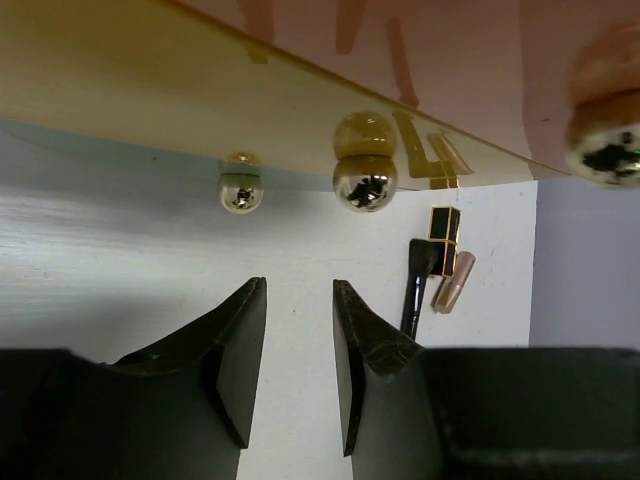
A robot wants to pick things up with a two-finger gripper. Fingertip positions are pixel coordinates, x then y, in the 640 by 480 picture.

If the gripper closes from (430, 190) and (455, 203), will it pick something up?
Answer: No

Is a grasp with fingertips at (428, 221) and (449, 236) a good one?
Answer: Yes

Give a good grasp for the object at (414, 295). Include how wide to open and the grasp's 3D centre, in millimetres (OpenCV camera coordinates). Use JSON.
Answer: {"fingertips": [[428, 280], [438, 201]], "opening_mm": 86, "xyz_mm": [130, -4, 421]}

